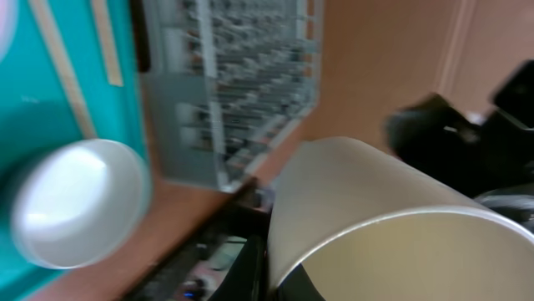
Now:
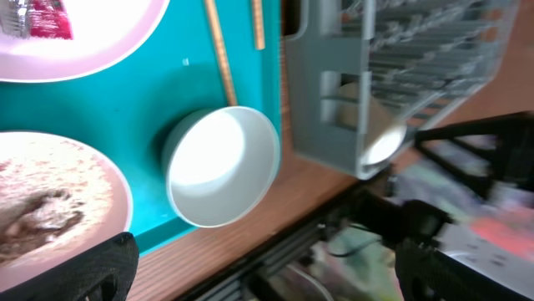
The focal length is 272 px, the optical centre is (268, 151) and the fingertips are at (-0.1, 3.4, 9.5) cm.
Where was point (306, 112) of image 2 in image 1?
[170, 140]
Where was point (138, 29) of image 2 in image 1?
out of view
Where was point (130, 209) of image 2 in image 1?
out of view
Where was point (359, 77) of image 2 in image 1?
[207, 106]
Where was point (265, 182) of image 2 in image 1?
[134, 212]
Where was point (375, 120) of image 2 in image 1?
[229, 141]
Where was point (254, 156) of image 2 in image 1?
[120, 187]
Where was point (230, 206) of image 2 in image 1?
[99, 241]
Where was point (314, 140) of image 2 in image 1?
[181, 164]
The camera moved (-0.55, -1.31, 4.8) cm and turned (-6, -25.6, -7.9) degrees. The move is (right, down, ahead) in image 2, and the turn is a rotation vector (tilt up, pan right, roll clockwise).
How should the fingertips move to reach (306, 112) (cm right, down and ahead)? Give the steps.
In image 1: (170, 140)
Lens distortion: small
Without the rotation = (170, 140) rotated by (6, 25.6, 7.9) degrees = (299, 108)
Parallax in x = 299 - 306 = -7 px, too small to triangulate
Depth ~ 33.2 cm
Right of the camera = (x - centre x) * depth / focal length = (306 - 268) * 33.2 / 272 = 4.6 cm
Down from the camera = (y - centre y) * depth / focal length = (112 - 151) * 33.2 / 272 = -4.8 cm
From the fingertips = (right, down, depth) - fingertips = (4.6, -4.8, 33.2) - (-0.1, 3.4, 9.5) = (4.7, -8.2, 23.7) cm
Would the fingertips close on that exact spot? no
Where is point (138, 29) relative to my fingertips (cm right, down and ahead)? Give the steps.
In image 1: out of view, so can't triangulate
Depth ~ 19.4 cm
Right of the camera = (x - centre x) * depth / focal length = (138 - 268) * 19.4 / 272 = -9.3 cm
Down from the camera = (y - centre y) * depth / focal length = (29 - 151) * 19.4 / 272 = -8.7 cm
From the fingertips = (right, down, depth) - fingertips = (-9.3, -8.7, 19.4) - (-0.1, 3.4, 9.5) = (-9.2, -12.1, 9.9) cm
Would the fingertips close on that exact spot? no
